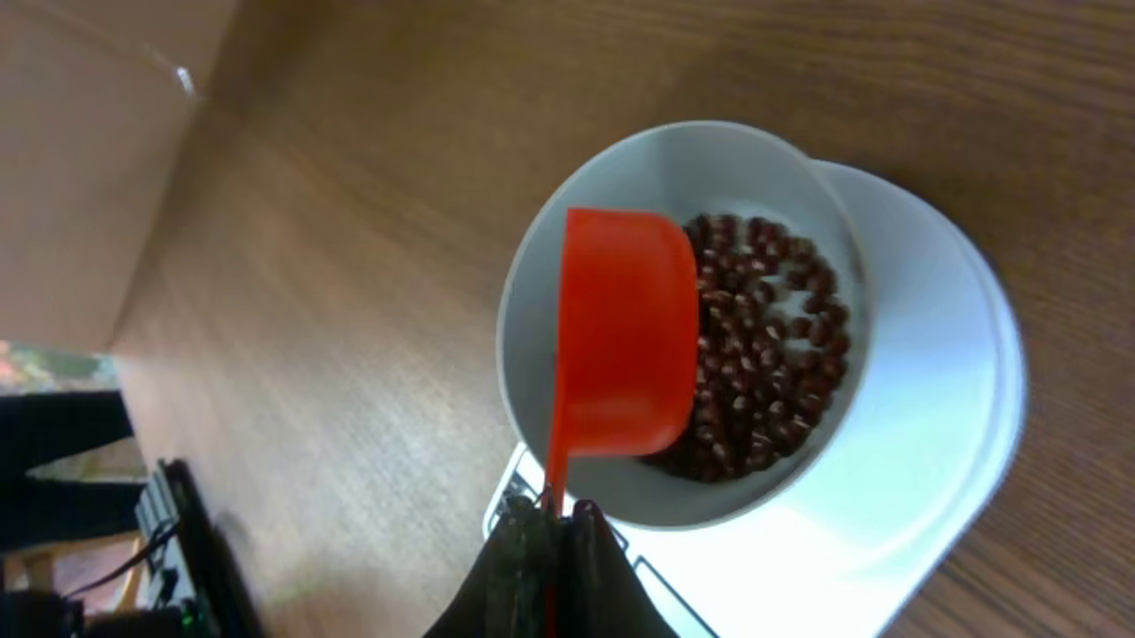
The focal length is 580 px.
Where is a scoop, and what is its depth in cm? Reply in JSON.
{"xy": [628, 273], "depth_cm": 13.0}
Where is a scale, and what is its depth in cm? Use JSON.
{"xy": [834, 550], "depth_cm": 17.3}
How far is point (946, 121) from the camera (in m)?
0.208
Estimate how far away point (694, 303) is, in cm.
13.3
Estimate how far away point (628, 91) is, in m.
0.303
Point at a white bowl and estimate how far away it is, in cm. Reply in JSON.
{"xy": [687, 169], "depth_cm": 19.0}
